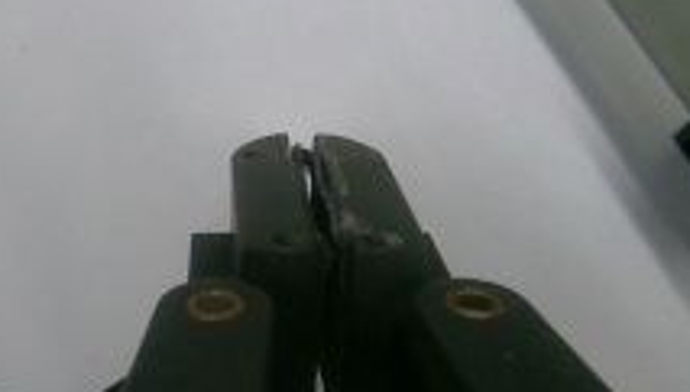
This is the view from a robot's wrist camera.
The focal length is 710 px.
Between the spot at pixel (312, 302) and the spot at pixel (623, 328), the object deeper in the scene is the spot at pixel (623, 328).
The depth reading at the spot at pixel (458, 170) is 14 centimeters.
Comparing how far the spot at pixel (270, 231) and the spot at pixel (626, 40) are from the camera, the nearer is the spot at pixel (270, 231).
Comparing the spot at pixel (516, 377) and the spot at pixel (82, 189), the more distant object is the spot at pixel (82, 189).
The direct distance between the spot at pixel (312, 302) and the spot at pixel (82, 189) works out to 8 centimeters.
